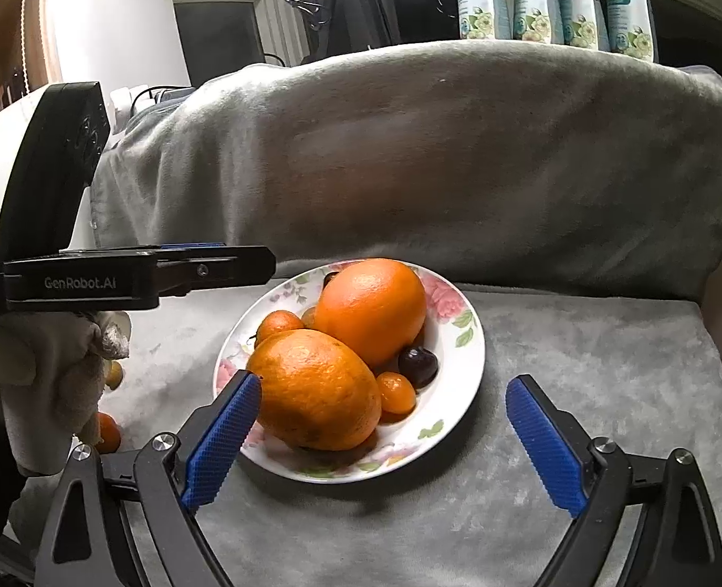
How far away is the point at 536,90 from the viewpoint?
151 mm

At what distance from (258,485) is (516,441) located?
15.4 centimetres

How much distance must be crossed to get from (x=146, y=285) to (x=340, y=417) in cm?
9.7

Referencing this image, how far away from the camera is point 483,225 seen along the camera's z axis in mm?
230

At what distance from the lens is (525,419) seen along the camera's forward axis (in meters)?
0.09

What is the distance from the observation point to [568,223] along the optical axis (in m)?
0.20

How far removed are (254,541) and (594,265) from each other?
0.987 feet

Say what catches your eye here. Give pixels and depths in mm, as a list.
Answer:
- floral plate [462,375]: 172 mm
- kumquat [396,392]: 177 mm

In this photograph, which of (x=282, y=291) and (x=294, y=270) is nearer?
(x=282, y=291)

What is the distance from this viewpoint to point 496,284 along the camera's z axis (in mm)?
258

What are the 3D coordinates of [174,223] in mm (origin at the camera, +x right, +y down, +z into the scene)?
(-227, -83, 340)

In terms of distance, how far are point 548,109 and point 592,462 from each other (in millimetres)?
197

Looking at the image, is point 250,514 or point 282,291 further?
point 282,291

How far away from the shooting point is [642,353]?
0.16m

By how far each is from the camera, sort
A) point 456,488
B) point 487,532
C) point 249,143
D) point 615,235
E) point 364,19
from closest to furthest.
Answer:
point 487,532
point 456,488
point 615,235
point 249,143
point 364,19

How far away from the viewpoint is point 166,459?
0.212ft

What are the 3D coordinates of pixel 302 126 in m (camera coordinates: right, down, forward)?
(-0.047, -0.127, 0.222)

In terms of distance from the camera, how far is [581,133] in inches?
6.09
